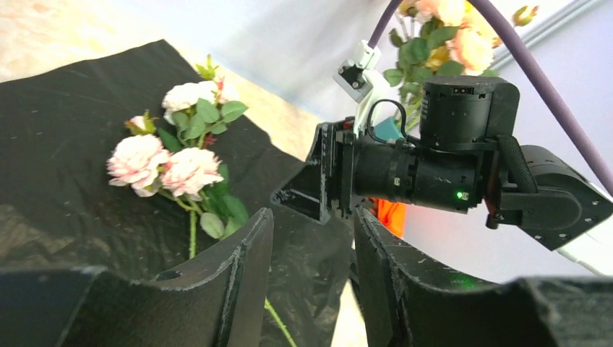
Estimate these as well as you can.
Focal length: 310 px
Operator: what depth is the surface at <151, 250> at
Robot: approximately 0.357 m
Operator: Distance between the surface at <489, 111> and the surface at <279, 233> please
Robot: approximately 0.370 m
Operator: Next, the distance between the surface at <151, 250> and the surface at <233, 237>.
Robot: approximately 0.307 m
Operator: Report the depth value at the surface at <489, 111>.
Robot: approximately 0.242 m
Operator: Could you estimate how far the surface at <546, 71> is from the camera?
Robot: approximately 0.802 m
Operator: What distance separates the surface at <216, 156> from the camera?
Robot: approximately 0.509 m
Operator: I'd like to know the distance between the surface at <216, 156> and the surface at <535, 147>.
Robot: approximately 0.425 m
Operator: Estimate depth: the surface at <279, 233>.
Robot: approximately 0.521 m
